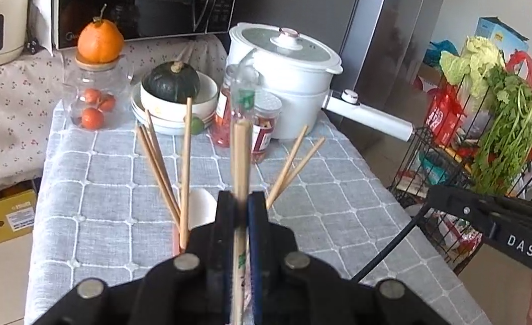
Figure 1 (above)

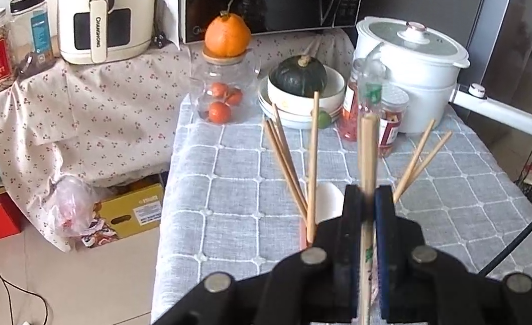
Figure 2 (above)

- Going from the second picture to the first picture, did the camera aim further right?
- Yes.
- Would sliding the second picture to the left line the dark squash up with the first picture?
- Yes.
